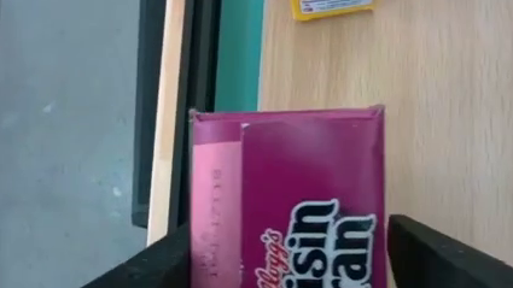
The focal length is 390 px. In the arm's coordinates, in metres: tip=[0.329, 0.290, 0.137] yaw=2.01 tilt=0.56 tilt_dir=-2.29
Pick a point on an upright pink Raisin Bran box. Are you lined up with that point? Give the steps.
Upright pink Raisin Bran box: pixel (287, 244)
Spot straight below the gripper: (302, 230)
Error right in the image ≈ 0.003 m
Error up in the image ≈ -0.001 m
Image right, in the arm's axes = (cos(yaw), sin(yaw)) = (cos(2.01), sin(2.01)) = (-0.425, 0.905)
Image up, in the arm's axes = (-sin(yaw), cos(yaw)) = (-0.905, -0.425)
Move = error right · image right + error up · image up = 0.003 · (-0.425, 0.905) + (-0.001) · (-0.905, -0.425) = (0.000, 0.003) m
New position = tip + move = (0.329, 0.290) + (0.000, 0.003) = (0.329, 0.293) m
Distance to move = √(0.000² + 0.003²) = 0.003 m
Lined up (within 0.02 m)? 0.003 < 0.02, so yes
